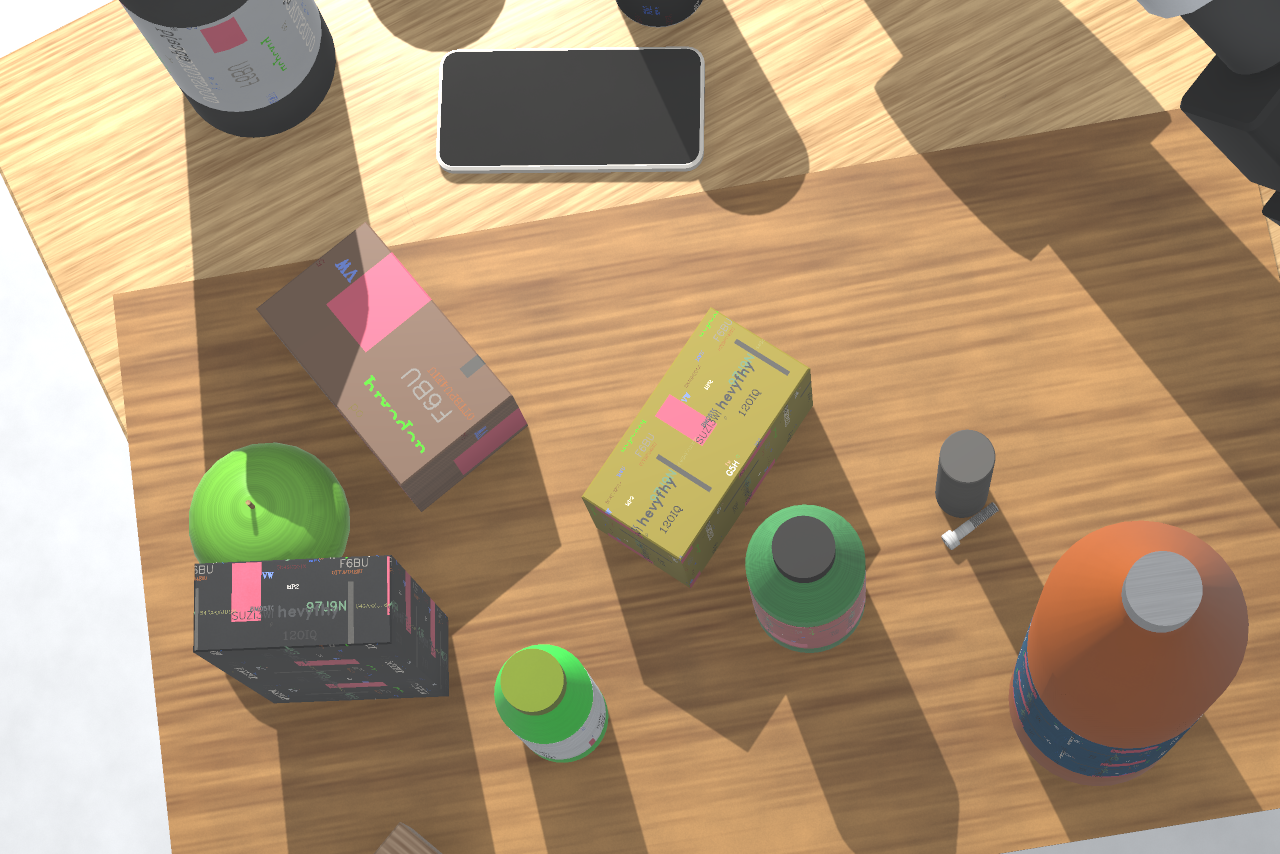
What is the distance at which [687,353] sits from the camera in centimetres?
129.8

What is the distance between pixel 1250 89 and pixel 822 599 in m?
0.317

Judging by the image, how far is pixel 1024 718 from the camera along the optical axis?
4.109ft

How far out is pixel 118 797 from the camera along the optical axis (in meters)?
2.154

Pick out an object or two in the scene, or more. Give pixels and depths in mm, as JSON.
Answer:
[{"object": "box", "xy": [394, 366], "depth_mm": 1322}]

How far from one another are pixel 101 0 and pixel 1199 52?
1.241m

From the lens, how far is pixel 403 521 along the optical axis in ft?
4.487

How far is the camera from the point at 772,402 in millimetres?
1288

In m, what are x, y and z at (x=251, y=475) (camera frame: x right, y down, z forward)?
(-0.197, 0.025, 1.304)

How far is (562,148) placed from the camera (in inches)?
55.32

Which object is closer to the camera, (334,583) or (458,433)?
(334,583)

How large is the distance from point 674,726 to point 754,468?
141 millimetres

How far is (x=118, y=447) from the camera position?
222.9cm

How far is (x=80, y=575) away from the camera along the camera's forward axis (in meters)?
2.204

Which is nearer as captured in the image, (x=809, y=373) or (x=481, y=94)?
(x=809, y=373)

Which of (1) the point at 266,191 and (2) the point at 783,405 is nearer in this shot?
(2) the point at 783,405

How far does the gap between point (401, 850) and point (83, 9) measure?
126.2cm

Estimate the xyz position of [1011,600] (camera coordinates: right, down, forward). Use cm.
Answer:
(19.2, 9.0, 133.0)
